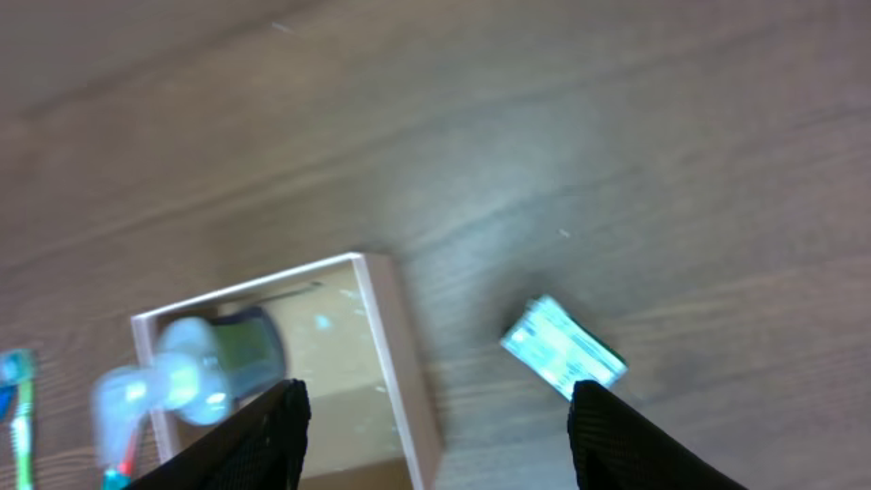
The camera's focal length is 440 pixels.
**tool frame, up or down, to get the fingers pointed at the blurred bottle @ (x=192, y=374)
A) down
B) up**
A) down

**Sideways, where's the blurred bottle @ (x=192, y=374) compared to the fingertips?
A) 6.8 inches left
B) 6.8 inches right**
A) 6.8 inches left

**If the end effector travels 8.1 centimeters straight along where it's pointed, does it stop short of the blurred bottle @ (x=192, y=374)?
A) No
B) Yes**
B) Yes

